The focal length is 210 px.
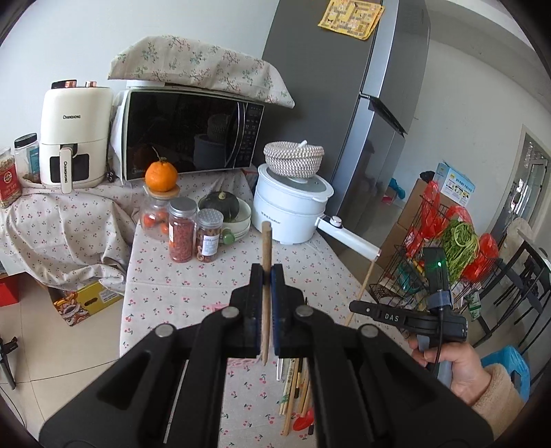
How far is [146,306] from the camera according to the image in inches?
13.16

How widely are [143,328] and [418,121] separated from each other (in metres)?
3.217

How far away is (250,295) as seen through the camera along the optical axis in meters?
0.090

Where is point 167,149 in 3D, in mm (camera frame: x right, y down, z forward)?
(-271, -185, 519)

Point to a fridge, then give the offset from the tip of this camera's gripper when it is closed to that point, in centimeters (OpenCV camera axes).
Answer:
(344,103), offset (27.3, -42.7, 49.5)

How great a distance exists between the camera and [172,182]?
1.510ft

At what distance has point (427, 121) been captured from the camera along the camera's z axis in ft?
6.469

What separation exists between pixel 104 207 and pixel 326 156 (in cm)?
73.9

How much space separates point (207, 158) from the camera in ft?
2.075

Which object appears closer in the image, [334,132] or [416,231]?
[416,231]

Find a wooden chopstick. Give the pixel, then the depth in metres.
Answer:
(266, 241), 0.148 metres

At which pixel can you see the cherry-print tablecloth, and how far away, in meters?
(193,293), 0.400 meters

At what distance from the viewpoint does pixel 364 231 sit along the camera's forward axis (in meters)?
1.373

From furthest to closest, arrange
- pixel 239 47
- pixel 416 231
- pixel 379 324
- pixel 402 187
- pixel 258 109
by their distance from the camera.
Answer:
pixel 402 187, pixel 239 47, pixel 258 109, pixel 416 231, pixel 379 324

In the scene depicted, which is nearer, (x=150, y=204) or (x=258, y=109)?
(x=150, y=204)

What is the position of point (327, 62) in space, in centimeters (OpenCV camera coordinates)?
(22.8, -57.6, 61.4)

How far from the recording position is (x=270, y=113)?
85.6 centimetres

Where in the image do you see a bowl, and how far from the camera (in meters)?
(243, 220), 0.540 meters

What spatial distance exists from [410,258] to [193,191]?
0.739 meters

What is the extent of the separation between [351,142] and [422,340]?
25.23 inches

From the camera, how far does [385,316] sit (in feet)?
0.608
